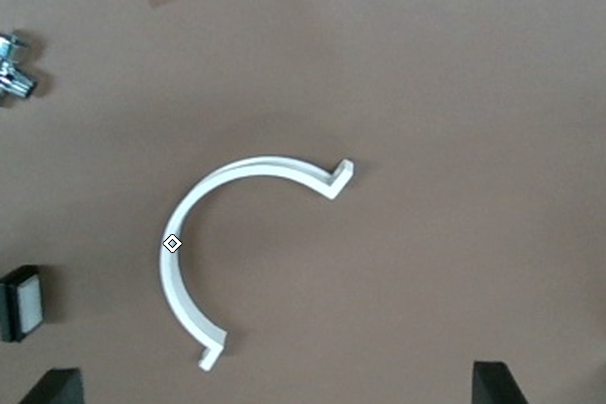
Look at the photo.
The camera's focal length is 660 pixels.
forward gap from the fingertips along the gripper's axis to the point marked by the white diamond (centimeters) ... 32.5
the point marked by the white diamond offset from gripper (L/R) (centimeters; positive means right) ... -10.3
